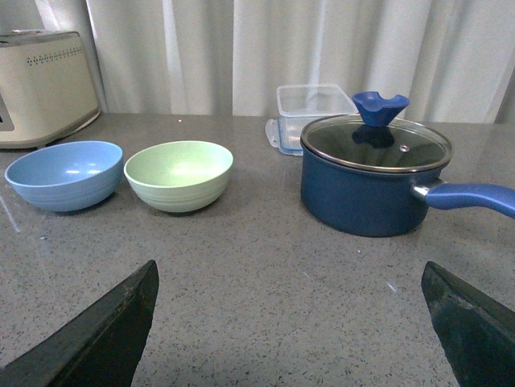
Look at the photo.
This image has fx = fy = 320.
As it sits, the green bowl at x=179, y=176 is 0.057 m tall.
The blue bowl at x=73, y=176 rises 0.056 m from the work surface.
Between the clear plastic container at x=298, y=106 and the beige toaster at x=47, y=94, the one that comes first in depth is the beige toaster.
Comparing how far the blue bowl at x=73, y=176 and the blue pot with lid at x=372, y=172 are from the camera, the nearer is the blue pot with lid.
